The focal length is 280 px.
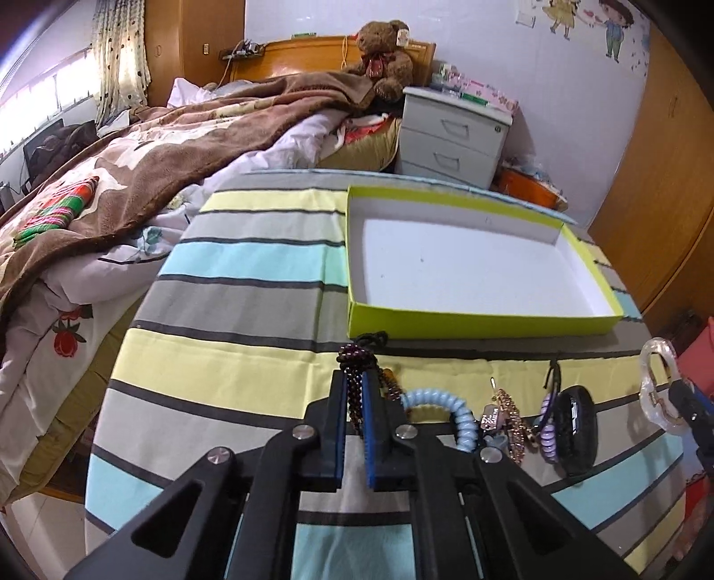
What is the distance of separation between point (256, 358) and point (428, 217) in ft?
0.70

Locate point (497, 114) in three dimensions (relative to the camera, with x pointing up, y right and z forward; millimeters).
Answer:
(659, 495, 671)

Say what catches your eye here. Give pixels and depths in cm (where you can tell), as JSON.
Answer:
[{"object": "striped cloth", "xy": [250, 263], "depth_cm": 21.3}, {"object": "light blue coil hair tie", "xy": [454, 409]}, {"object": "brown blanket", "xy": [178, 147], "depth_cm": 48.4}, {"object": "shallow green box", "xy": [482, 321], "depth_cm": 16.3}, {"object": "dark purple beaded bracelet", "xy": [357, 362]}, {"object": "purple coil tie", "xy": [546, 428]}]

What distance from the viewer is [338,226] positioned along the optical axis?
0.25 meters

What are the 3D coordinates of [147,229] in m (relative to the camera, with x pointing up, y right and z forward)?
(0.125, -0.331, 0.339)

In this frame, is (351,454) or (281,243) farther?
(281,243)

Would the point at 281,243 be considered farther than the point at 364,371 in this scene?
Yes

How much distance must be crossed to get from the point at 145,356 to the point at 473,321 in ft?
0.73

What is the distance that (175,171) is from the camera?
417 millimetres

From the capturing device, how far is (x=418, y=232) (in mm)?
253

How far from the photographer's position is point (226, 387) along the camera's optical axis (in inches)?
5.81

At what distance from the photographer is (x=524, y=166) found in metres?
0.98

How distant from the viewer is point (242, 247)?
22.6 cm

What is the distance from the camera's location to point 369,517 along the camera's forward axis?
109mm

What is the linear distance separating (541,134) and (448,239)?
1273 mm

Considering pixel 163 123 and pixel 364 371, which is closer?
pixel 364 371

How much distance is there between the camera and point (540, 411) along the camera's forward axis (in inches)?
5.89

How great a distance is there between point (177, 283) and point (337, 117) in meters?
0.81
